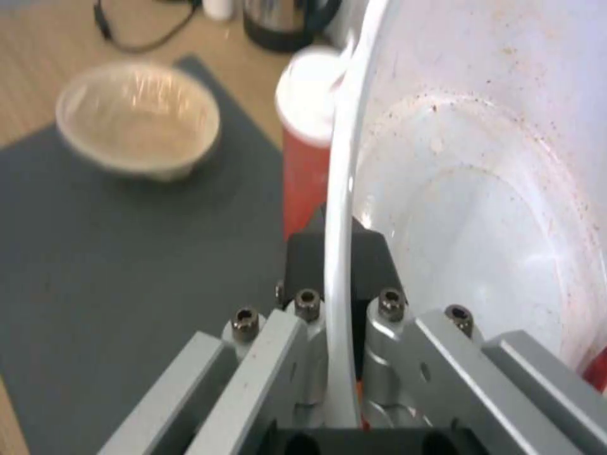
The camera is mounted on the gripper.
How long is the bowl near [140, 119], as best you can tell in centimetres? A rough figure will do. 21 centimetres
